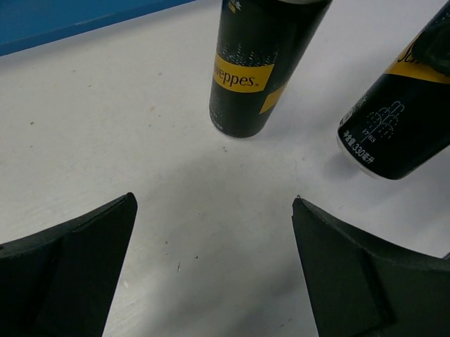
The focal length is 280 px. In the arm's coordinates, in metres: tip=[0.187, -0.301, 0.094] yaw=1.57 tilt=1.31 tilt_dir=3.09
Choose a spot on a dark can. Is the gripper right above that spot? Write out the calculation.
Dark can: at (264, 38)
Spot straight below the gripper: (201, 233)
Gap right in the picture ≈ 0.020 m
Gap up in the picture ≈ 0.076 m
Picture right, in the arm's axes = (cos(yaw), sin(yaw)) = (cos(1.57), sin(1.57)) = (0.001, 1.000)
Picture up, in the arm's axes = (-sin(yaw), cos(yaw)) = (-1.000, 0.001)
Move = gap right × picture right + gap up × picture up = 0.020 × (0.001, 1.000) + 0.076 × (-1.000, 0.001) = (-0.076, 0.020) m
Target = tip + move = (0.187, -0.301) + (-0.076, 0.020) = (0.111, -0.281) m
Length of the move = √((-0.076)² + 0.020²) = 0.079 m
Lined up (within 0.02 m)? 0.079 ≥ 0.02, so no
